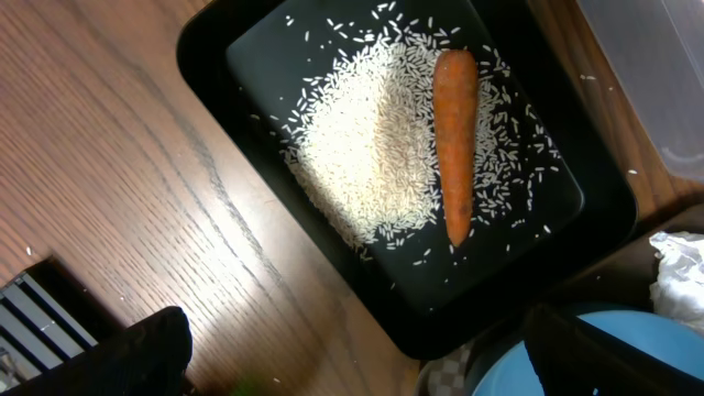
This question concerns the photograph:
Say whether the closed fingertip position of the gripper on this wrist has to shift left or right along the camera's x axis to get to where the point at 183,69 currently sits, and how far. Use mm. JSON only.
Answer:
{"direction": "left", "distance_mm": 99}

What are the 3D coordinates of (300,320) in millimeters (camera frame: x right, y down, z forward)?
(-44, 99, 289)

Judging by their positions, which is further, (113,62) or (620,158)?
(620,158)

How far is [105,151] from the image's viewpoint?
0.837ft

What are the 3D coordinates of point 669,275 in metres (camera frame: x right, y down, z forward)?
(0.235, 0.057, 0.264)

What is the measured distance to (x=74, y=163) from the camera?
0.257 metres

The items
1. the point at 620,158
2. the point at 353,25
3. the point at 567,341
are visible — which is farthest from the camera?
the point at 620,158

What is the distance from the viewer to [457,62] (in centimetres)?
21.6

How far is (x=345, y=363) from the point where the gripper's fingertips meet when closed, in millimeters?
229

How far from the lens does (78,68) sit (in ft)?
0.793

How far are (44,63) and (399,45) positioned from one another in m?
0.241

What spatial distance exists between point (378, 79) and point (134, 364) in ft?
0.701

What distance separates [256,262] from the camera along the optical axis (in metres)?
0.277

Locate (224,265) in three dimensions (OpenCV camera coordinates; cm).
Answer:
(-10.1, 5.2, 27.7)

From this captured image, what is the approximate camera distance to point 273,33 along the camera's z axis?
0.236m

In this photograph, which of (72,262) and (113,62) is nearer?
(113,62)

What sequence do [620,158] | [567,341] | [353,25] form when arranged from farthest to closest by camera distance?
[620,158] > [353,25] > [567,341]

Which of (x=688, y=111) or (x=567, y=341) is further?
(x=688, y=111)

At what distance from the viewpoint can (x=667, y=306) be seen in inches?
10.74

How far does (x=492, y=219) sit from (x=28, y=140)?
342mm

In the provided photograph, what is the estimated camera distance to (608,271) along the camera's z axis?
10.93 inches

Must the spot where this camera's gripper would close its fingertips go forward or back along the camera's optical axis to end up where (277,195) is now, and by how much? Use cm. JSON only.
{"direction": "forward", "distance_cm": 14.0}

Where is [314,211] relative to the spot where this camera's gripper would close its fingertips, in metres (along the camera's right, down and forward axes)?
(-0.029, -0.024, 0.167)

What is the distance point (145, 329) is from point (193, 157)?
0.649 ft

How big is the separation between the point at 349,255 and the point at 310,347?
0.294ft

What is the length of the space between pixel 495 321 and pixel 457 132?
0.439 ft

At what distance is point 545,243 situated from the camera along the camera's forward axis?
0.273m
